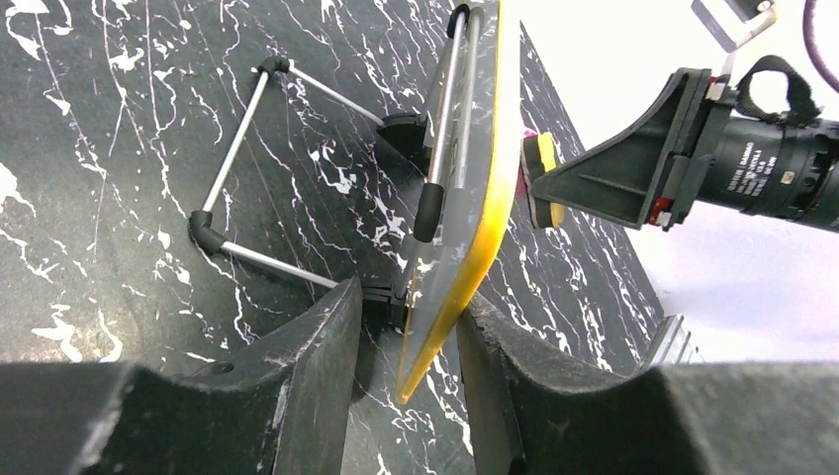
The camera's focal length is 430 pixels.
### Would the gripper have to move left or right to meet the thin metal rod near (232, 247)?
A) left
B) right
A

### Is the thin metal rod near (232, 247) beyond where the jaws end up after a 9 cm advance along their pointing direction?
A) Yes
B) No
B

